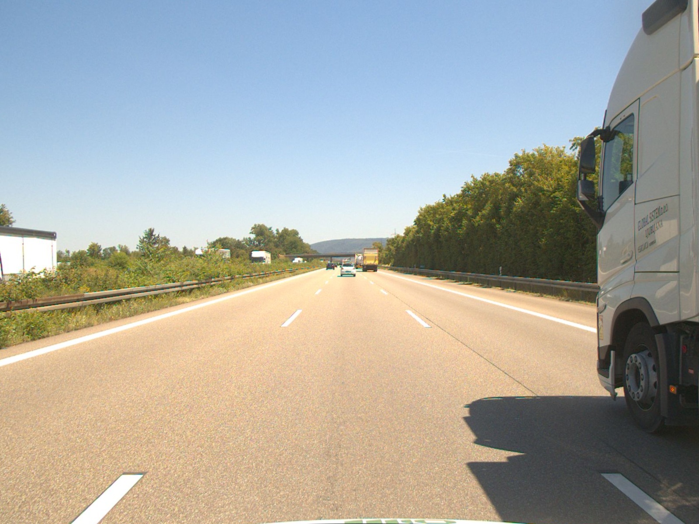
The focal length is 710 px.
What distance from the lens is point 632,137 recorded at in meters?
6.11

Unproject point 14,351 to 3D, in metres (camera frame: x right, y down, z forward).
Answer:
(-5.66, 1.44, 12.03)

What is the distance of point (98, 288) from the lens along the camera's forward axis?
19918 millimetres

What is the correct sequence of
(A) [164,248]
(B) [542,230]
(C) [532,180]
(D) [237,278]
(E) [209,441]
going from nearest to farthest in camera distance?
(E) [209,441]
(A) [164,248]
(D) [237,278]
(B) [542,230]
(C) [532,180]

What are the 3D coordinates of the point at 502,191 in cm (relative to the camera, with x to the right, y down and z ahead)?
(1257, -557, 5776)

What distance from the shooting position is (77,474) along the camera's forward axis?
204 inches

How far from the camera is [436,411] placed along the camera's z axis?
7.34m

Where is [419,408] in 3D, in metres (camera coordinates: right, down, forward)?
(0.73, 1.46, 7.36)

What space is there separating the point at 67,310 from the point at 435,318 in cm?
947

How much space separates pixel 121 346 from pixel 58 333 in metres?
2.80

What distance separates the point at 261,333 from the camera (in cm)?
1521

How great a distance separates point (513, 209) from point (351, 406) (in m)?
44.0

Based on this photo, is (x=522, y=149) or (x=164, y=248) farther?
(x=522, y=149)

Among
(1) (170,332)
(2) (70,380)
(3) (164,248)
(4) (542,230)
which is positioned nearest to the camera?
(2) (70,380)

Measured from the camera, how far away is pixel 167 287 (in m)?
26.0

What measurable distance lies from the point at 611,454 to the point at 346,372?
15.6 feet

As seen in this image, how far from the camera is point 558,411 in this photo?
7.30 metres

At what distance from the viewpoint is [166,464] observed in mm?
5359

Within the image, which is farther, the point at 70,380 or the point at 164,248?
the point at 164,248

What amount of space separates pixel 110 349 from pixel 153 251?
17043mm

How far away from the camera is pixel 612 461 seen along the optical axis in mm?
5544

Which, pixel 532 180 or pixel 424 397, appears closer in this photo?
pixel 424 397

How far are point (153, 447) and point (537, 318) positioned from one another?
15.3 meters
